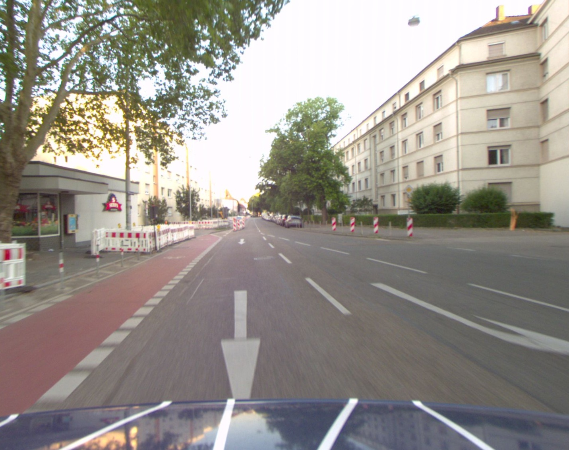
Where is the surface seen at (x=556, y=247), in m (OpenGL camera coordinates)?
(10.35, -0.88, -15.91)

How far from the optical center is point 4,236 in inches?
463

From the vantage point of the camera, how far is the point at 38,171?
15503mm

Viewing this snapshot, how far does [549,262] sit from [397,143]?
36402 mm

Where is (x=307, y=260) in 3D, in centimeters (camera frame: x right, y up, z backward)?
(67, -124, -1300)

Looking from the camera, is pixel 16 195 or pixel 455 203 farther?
pixel 455 203

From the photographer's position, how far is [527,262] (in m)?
11.9

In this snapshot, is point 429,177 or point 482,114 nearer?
point 482,114

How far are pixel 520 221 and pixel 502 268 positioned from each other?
16.4 m

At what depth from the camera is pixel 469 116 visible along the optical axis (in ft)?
107

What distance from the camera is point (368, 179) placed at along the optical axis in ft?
191

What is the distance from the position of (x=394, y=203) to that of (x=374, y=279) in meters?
41.1

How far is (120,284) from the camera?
9360 mm

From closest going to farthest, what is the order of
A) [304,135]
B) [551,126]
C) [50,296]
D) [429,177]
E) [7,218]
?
[50,296], [7,218], [551,126], [429,177], [304,135]

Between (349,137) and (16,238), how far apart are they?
61167 millimetres

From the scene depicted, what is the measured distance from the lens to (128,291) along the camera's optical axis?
8.36m

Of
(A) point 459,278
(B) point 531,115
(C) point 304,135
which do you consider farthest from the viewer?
(C) point 304,135

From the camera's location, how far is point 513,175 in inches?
1260

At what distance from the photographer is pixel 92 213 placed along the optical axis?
2046cm

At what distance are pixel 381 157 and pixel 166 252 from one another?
133 feet

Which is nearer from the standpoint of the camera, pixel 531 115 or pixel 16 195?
pixel 16 195

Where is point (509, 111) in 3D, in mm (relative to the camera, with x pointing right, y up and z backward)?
(17628, 9100, -32023)

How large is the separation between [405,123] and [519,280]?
127 ft
